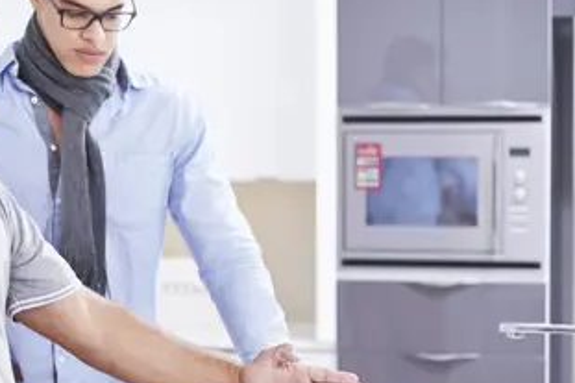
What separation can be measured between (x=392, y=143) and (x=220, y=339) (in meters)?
0.75

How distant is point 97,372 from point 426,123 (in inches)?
82.4

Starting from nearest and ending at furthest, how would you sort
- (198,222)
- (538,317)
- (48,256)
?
1. (48,256)
2. (198,222)
3. (538,317)

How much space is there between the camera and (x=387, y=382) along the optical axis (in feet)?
14.7

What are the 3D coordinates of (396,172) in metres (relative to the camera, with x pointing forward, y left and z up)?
(4.50, -0.30, 0.05)

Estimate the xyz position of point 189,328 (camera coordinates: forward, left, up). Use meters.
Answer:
(4.74, 0.29, -0.40)

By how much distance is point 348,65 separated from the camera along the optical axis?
4486 millimetres

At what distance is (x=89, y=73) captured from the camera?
2554 mm

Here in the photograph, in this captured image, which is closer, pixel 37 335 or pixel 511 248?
pixel 37 335

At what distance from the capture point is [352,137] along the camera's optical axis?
450cm

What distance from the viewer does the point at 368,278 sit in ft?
14.8

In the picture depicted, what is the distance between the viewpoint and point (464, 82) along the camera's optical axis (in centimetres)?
445

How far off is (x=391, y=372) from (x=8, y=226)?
2.33m

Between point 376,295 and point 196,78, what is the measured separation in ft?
2.69

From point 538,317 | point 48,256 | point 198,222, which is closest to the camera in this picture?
point 48,256

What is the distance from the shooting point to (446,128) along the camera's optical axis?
176 inches

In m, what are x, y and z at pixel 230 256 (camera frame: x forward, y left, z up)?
(2.73, 0.10, -0.11)

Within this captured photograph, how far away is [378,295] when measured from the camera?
177 inches

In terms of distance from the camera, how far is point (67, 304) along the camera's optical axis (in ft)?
7.71

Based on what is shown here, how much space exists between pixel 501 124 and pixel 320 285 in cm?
66

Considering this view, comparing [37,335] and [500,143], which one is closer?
[37,335]

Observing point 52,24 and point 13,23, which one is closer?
point 52,24

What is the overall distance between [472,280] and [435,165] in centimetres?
33
